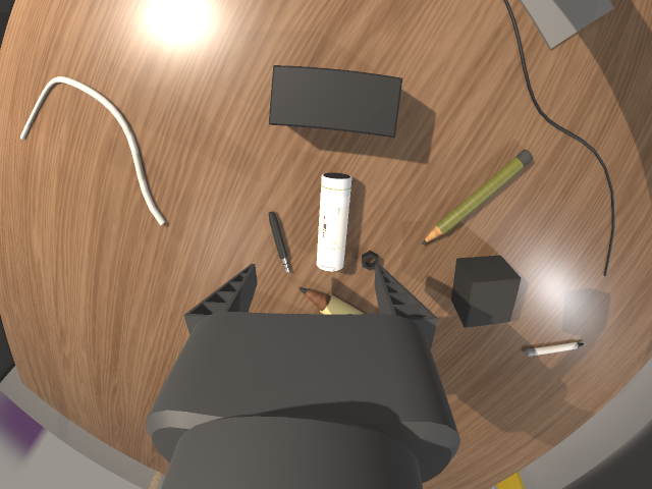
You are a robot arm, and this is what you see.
Q: What's the depth to the nut at (366,257)? Tell me briefly.
A: 243 millimetres or so.
Q: Does the gap between the lens and the pen at (480,195) exceed 90 millimetres?
A: yes
Q: What's the 3D distance the block at (334,100) to the pen at (480,195)? Tell me briefly.
A: approx 128 millimetres
Q: I'm trying to figure out how much farther back the battery at (333,220) is than the block at (334,100). Any idea? Tell me briefly.
A: Close to 50 millimetres.
Q: What's farther from the viewpoint: point (120,85) or point (19,341)? Tell me briefly.
A: Point (19,341).
Q: Distance of the plug at (278,239) from the lens? Tell me briefly.
A: 241 millimetres or so.
Q: Tell me the distance from the viewpoint to point (34,186). Answer in a sentence.
A: Its depth is about 237 millimetres.
Q: Measure the straight-line distance from point (563,186) to the plug at (278,239). Answer in a sentence.
A: They're about 246 millimetres apart.
